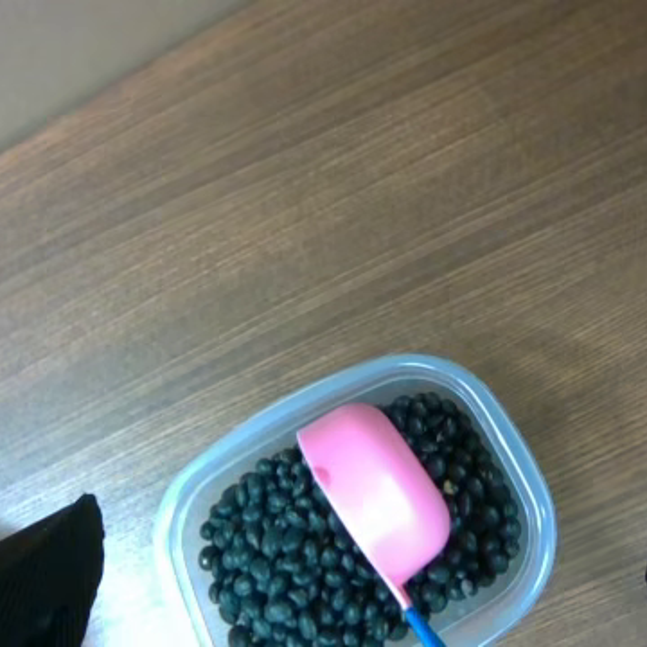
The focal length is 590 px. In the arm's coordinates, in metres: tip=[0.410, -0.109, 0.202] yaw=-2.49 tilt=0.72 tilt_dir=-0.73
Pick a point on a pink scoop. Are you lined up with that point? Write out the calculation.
Pink scoop: pixel (385, 500)
Spot straight below the gripper: (448, 508)
Gap right in the image ≈ -0.021 m
Gap up in the image ≈ 0.004 m
Image right, in the arm's axes = (cos(yaw), sin(yaw)) = (cos(-2.49), sin(-2.49)) = (-0.795, -0.606)
Image up, in the arm's axes = (-sin(yaw), cos(yaw)) = (0.606, -0.795)
Move = gap right × image right + gap up × image up = -0.021 × (-0.795, -0.606) + 0.004 × (0.606, -0.795) = (0.019, 0.010) m
Target = tip + move = (0.410, -0.109) + (0.019, 0.010) = (0.429, -0.099) m
Length of the move = √(0.019² + 0.010²) = 0.021 m
Lined up (within 0.02 m)? 0.021 ≥ 0.02, so no
